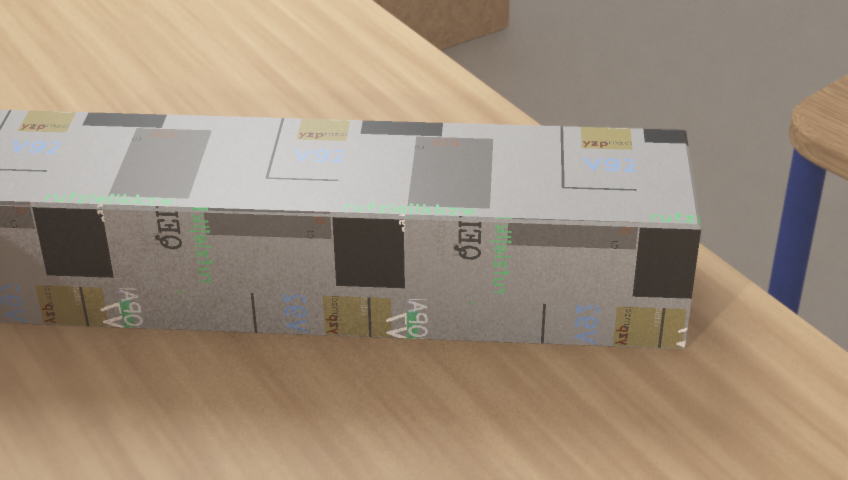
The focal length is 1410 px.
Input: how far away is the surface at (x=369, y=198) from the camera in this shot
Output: about 316mm
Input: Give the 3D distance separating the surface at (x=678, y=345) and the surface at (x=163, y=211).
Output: about 122mm
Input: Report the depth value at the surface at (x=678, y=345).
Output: about 328mm
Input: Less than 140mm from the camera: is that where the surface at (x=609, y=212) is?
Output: no
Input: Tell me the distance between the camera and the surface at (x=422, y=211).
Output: about 312mm
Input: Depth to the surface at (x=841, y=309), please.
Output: about 1624mm
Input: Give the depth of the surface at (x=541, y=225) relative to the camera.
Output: about 310mm
